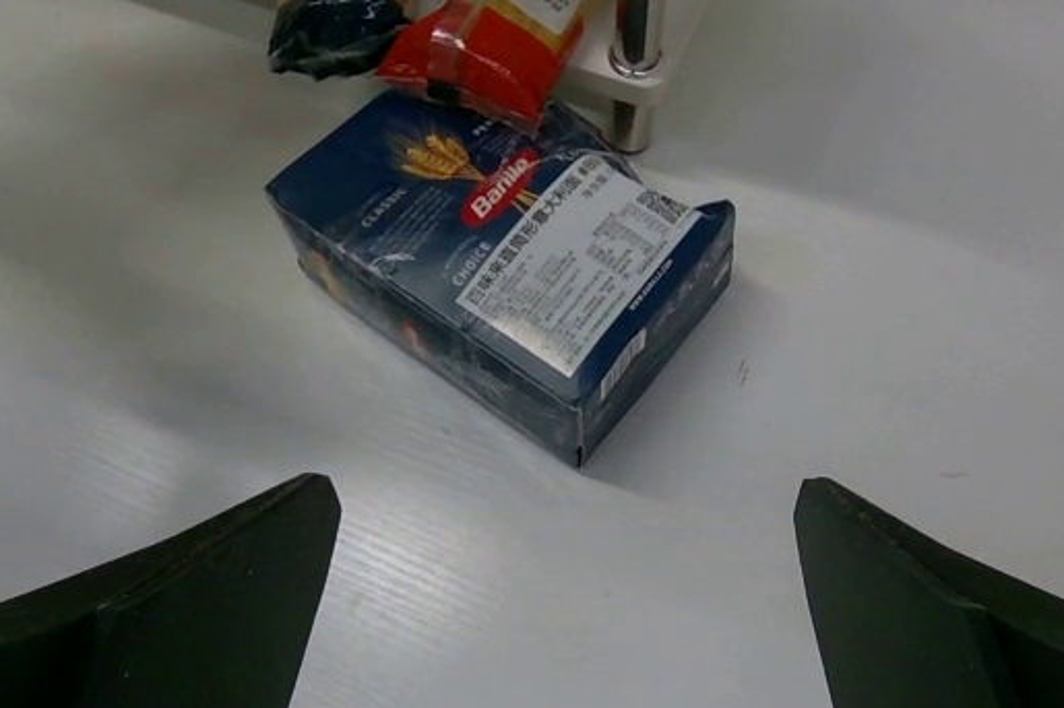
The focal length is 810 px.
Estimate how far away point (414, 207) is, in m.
0.39
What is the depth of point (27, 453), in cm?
41.7
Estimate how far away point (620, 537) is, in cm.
40.6
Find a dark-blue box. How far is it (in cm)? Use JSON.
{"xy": [515, 256], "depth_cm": 37.2}
